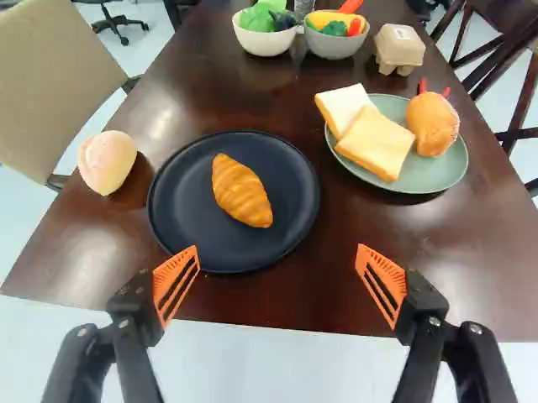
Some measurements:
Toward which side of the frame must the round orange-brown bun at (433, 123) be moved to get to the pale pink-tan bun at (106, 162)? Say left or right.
left
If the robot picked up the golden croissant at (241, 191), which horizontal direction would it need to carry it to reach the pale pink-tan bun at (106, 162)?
left
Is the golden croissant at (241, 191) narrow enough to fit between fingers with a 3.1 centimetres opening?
no
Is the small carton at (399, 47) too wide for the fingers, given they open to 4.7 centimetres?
yes
